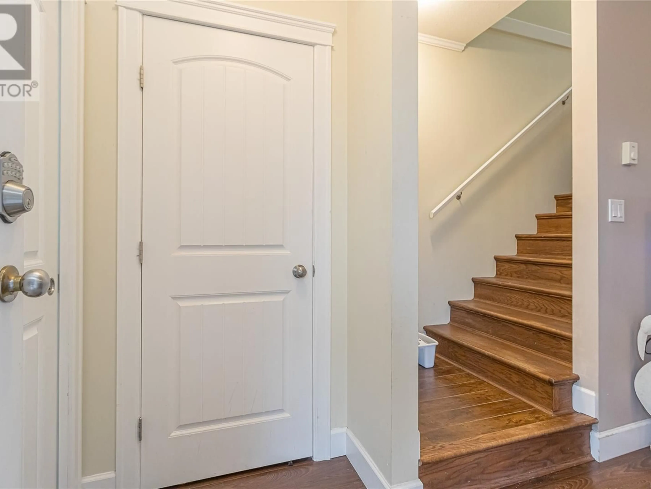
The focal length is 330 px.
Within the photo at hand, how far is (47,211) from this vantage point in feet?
3.55

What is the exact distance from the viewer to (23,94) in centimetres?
67

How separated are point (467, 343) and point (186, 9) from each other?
7.92ft

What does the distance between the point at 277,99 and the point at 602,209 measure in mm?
1666

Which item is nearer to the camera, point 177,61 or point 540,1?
point 177,61

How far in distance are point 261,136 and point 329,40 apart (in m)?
0.60

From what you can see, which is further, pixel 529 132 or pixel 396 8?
pixel 529 132

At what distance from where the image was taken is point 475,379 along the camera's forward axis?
2073 millimetres

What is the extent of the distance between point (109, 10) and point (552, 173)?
3.47 m

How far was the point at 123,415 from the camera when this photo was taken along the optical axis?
1318 mm

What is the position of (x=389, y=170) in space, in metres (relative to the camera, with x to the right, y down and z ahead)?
(0.25, -0.29, 1.27)

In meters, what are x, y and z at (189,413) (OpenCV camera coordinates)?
(-0.59, 0.74, 1.41)

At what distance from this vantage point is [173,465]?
1394 mm

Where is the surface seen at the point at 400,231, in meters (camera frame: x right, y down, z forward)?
(0.29, -0.05, 1.27)

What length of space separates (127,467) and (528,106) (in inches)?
149

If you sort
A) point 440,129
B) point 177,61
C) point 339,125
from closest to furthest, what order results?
point 177,61, point 339,125, point 440,129

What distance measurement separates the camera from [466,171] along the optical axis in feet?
9.02

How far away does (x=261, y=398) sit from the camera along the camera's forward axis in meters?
1.51

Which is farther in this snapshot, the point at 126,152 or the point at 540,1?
the point at 540,1

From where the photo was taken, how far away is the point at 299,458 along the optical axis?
1568 mm

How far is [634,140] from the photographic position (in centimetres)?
170

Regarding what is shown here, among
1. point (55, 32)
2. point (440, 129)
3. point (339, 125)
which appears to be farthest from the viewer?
point (440, 129)

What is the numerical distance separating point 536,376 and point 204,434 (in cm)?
166
